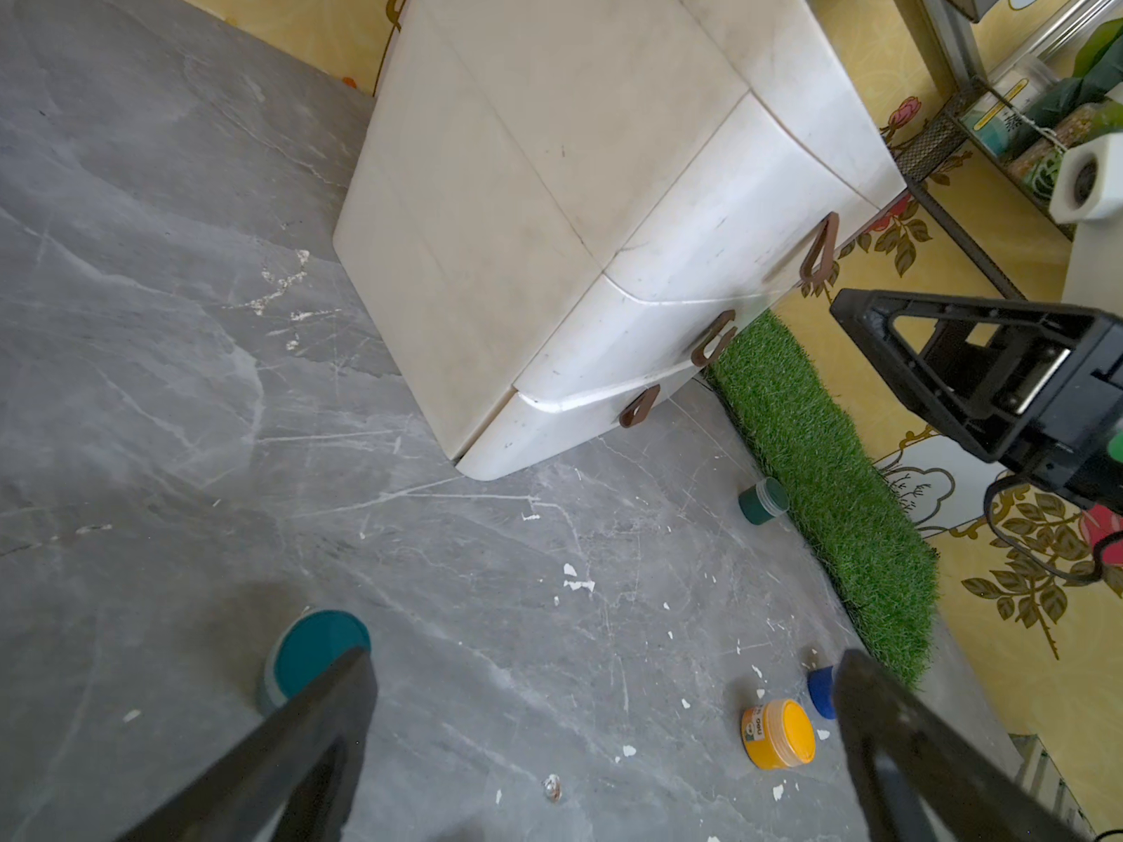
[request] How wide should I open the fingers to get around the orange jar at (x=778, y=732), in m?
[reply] 0.044 metres
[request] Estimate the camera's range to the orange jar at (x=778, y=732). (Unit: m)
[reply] 0.293 metres
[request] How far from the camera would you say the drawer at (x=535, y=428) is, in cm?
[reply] 25.4 centimetres
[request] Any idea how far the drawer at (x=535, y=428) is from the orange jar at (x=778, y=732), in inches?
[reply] 9.2 inches
